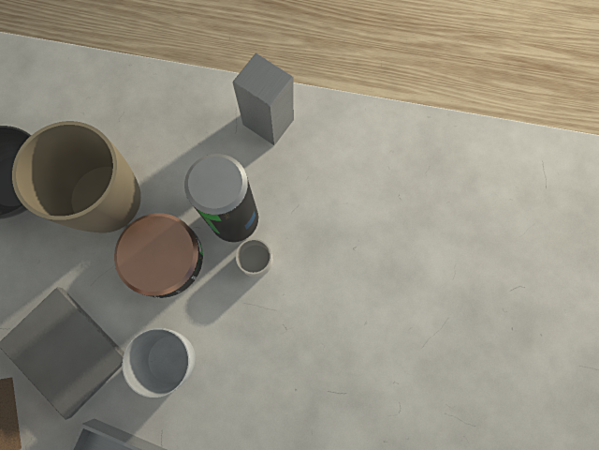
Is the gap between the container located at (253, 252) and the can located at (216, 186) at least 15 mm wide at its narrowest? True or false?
false

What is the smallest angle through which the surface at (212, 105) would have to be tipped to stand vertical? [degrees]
90 deg

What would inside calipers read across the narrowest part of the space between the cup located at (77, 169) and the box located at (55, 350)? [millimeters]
64 mm

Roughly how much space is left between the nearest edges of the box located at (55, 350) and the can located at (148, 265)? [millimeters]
53 mm

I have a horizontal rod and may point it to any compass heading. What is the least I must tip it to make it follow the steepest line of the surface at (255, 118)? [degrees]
90 deg

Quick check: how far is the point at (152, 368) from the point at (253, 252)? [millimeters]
156 mm

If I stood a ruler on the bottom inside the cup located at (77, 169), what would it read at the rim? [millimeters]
94 mm

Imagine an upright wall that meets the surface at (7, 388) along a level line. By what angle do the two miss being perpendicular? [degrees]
90 deg

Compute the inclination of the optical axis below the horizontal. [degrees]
77 deg

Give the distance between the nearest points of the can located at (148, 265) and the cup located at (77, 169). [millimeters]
9 mm

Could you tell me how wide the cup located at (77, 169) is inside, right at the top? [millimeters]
87 mm

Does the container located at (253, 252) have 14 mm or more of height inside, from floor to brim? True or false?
true

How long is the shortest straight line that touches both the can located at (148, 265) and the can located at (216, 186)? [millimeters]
17 mm

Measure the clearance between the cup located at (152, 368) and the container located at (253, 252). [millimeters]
85 mm

